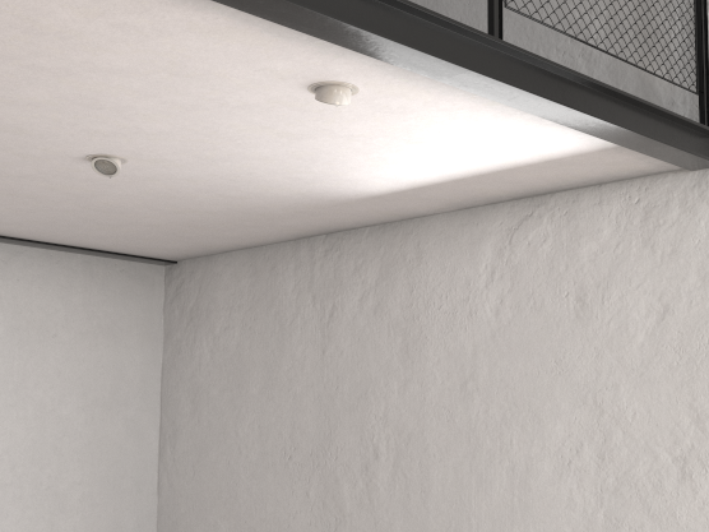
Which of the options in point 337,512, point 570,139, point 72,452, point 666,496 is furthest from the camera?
point 72,452

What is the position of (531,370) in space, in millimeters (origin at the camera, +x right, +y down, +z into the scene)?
(865, 512, 5495)

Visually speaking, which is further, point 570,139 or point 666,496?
point 666,496

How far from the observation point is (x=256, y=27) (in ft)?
11.2

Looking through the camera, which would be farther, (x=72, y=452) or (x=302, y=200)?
(x=72, y=452)

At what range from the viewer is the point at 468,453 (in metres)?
5.72

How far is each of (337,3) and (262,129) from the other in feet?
3.89

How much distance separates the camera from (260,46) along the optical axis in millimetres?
3563

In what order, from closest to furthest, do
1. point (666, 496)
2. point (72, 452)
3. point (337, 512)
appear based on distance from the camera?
1. point (666, 496)
2. point (337, 512)
3. point (72, 452)

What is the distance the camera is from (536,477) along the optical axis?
5397mm

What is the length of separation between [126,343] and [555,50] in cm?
354

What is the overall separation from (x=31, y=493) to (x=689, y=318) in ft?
13.7

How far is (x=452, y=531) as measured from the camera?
5.73 m

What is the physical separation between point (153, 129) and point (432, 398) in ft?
7.34

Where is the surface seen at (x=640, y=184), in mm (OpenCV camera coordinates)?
(1318, -375, 5177)

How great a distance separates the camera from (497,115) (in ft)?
13.9

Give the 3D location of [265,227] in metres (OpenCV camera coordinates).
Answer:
(-0.50, -0.22, 6.49)

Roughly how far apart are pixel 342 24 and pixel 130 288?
4615 millimetres

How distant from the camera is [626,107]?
176 inches

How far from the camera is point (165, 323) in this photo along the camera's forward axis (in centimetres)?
775

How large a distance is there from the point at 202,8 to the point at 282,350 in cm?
379

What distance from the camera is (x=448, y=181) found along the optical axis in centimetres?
532

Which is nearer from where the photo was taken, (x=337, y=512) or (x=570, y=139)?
(x=570, y=139)
